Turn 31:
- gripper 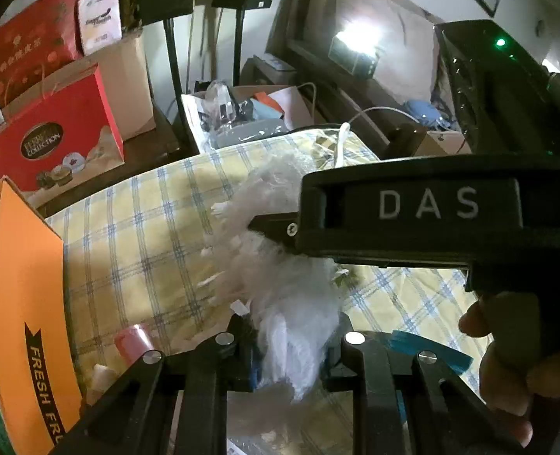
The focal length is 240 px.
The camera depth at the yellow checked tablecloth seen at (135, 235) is 179 mm.
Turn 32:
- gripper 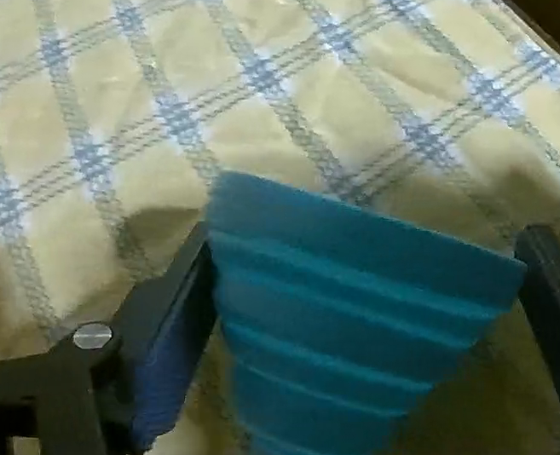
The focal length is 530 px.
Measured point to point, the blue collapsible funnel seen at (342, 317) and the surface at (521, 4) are 187 mm apart.
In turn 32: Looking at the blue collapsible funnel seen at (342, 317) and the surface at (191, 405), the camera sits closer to the blue collapsible funnel seen at (342, 317).
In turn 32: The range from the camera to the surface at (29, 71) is 155 mm.
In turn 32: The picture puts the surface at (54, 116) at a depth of 149 mm.
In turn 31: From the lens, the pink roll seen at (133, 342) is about 115 mm away.
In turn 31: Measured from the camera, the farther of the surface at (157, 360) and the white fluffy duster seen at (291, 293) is the white fluffy duster seen at (291, 293).
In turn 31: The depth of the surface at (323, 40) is 625 mm.
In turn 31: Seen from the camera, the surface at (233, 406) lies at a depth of 122 mm.
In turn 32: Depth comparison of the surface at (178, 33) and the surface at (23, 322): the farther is the surface at (178, 33).
